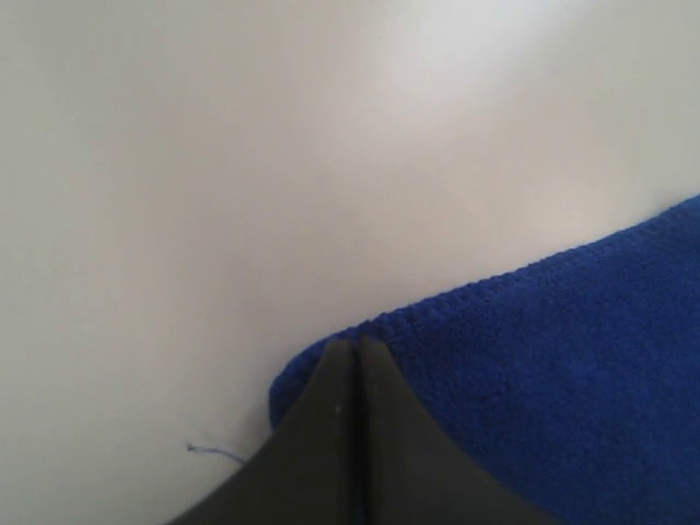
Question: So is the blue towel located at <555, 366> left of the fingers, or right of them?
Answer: Right

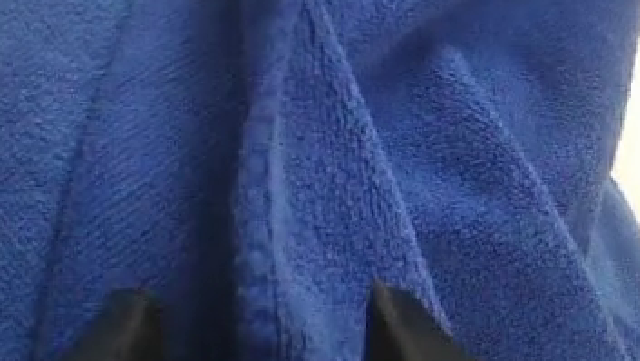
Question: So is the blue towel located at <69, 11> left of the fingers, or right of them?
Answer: Left

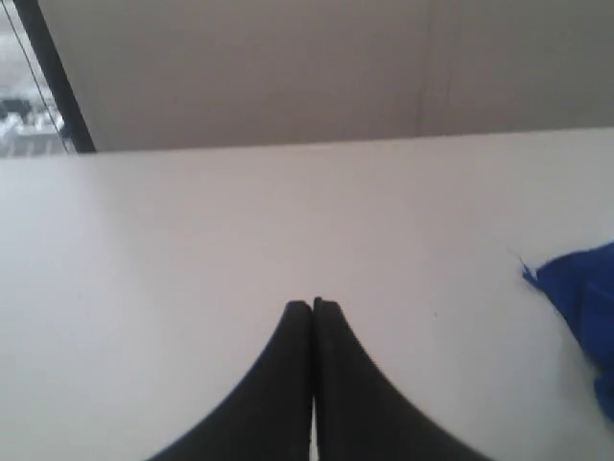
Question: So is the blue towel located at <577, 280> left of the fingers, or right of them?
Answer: Right

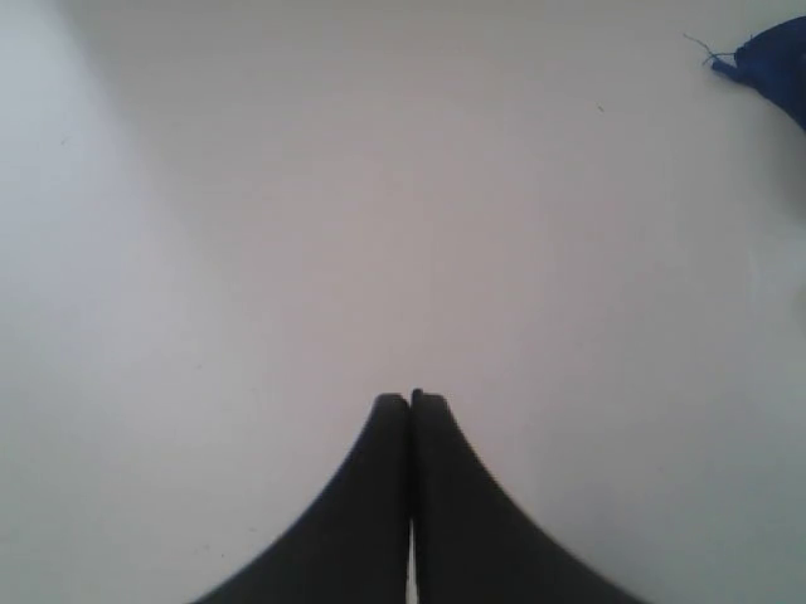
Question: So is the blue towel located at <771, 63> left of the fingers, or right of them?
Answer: Right

